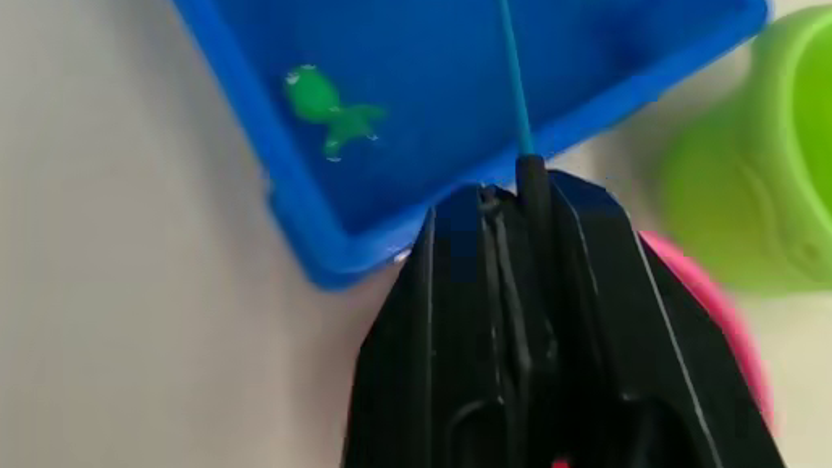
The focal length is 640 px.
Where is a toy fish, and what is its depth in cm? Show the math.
Location: (312, 97)
Edge pixels: (305, 67), (358, 138)
Span in the image = √((358 - 305)² + (138 - 67)²) = 89 px
Actual span ≈ 3.4 cm
Distance from the camera = focal length · actual span / span in the image = 640 · 3.4 / 89 = 24.4 cm
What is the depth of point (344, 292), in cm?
24.5
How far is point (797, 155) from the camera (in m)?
0.211
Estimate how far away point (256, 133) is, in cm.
20.3
